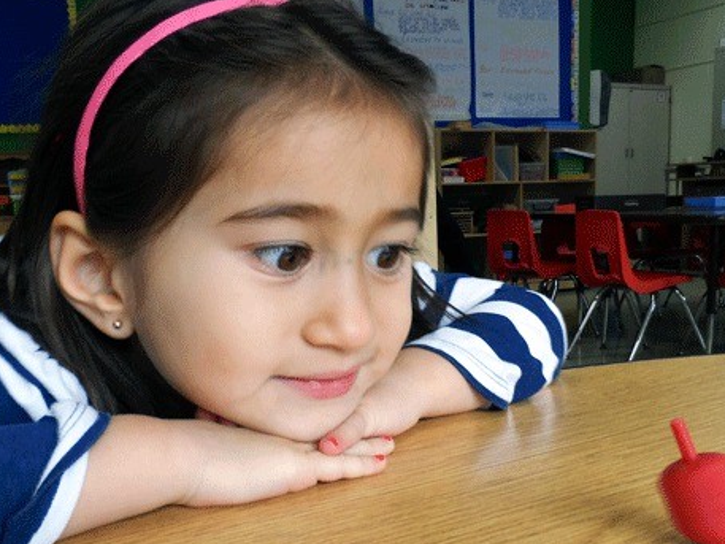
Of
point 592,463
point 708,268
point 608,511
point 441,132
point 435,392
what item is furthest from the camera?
point 441,132

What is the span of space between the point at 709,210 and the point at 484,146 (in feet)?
7.84

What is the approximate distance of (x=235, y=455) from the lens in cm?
45

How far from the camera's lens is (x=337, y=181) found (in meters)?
0.47

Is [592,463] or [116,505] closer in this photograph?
[116,505]

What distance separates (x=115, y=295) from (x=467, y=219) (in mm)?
5013

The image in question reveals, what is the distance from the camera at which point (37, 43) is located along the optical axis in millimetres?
5622

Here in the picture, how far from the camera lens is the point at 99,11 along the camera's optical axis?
612 millimetres

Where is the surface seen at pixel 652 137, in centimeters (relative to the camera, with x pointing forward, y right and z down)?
(733, 290, -134)

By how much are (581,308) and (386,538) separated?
13.1ft

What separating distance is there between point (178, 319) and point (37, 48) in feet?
19.4

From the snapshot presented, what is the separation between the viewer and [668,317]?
4.51 m

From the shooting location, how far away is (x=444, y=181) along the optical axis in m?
5.31

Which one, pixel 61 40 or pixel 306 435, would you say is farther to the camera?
pixel 61 40

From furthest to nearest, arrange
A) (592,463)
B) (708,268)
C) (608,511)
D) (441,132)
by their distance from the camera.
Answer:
(441,132), (708,268), (592,463), (608,511)

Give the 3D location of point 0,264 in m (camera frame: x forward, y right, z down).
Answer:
(0.63, -0.33, -0.01)

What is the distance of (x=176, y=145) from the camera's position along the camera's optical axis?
0.51 m

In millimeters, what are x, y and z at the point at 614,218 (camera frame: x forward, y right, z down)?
(3139, 1082, -231)

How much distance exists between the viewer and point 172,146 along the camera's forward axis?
1.67ft

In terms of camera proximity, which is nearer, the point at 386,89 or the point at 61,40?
the point at 386,89

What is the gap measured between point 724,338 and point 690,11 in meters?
5.33

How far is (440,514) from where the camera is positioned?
399 millimetres

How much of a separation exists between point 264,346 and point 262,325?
0.05ft
